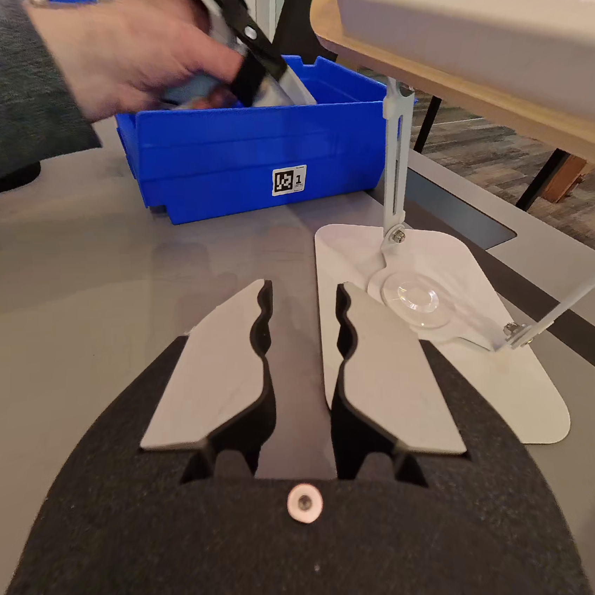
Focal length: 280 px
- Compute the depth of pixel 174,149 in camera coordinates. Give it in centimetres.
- 23.9 centimetres
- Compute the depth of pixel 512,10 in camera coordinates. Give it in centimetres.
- 9.3 centimetres
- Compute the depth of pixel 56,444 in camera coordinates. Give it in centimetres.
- 15.4 centimetres
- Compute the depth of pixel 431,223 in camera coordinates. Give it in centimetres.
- 34.4 centimetres
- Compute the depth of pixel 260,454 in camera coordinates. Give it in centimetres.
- 15.8 centimetres
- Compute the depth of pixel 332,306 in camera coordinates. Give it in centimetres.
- 23.6 centimetres
